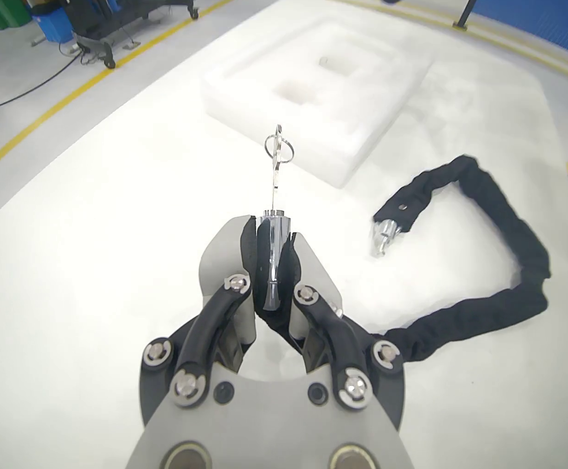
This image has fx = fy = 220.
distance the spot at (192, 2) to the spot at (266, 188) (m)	2.707
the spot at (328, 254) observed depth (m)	0.204
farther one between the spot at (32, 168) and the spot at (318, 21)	spot at (32, 168)
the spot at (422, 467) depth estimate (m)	0.135
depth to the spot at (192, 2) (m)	1.823
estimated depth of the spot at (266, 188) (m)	0.233
